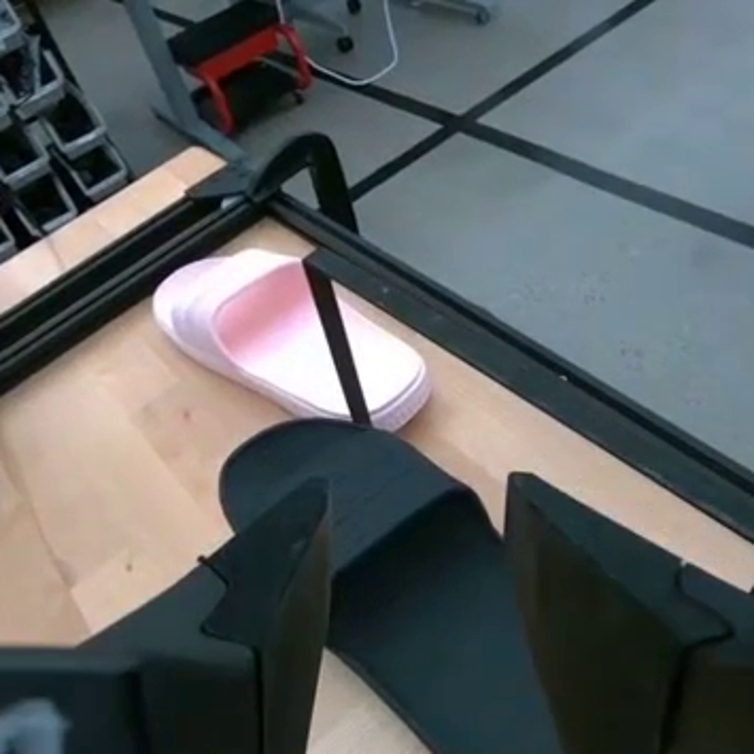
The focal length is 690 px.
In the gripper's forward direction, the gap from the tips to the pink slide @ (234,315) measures 0.372 metres.
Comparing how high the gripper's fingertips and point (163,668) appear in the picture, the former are higher.
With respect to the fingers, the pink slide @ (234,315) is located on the left.
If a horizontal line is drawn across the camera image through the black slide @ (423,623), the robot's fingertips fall above it.
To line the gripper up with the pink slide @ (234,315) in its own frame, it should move 0.091 metres to the left and 0.067 metres down.
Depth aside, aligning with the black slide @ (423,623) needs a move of 0.021 metres to the right and 0.146 metres down.
